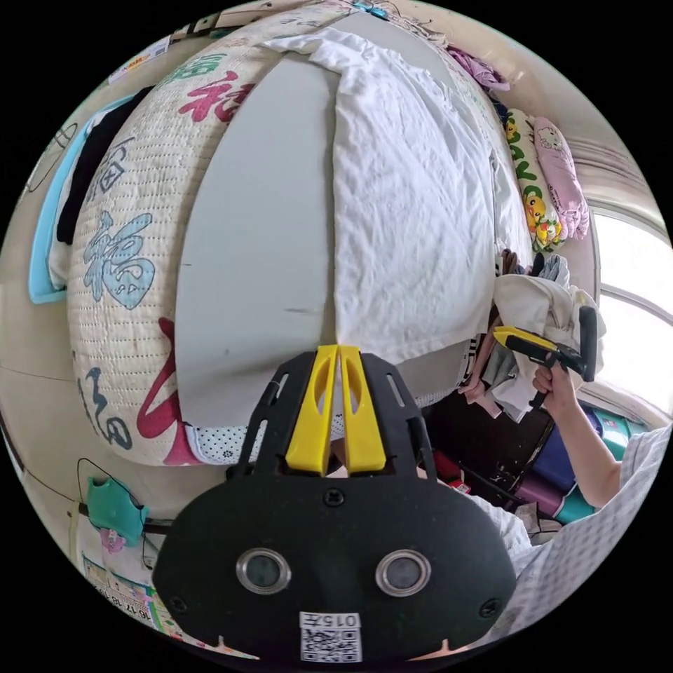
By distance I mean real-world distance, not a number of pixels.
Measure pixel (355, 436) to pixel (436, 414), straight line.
About 148.4 centimetres, straight-line.
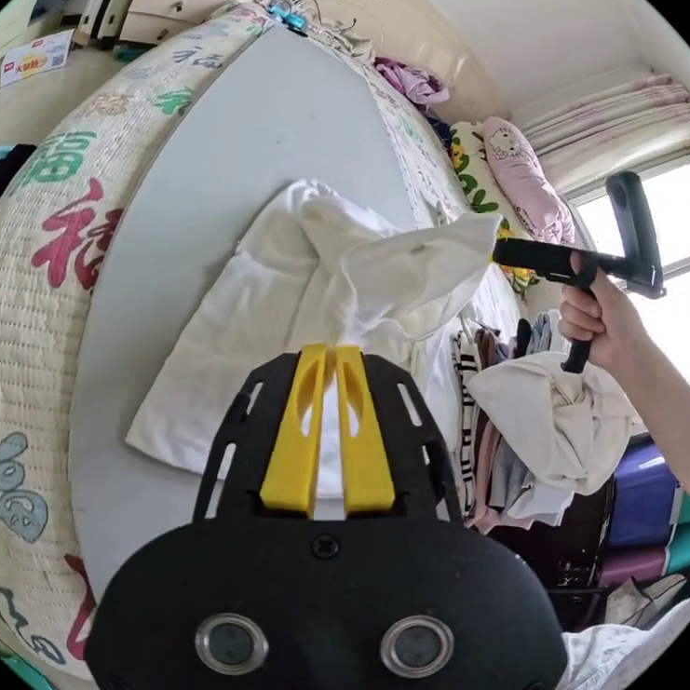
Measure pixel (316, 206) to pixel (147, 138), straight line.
About 23.0 centimetres, straight-line.
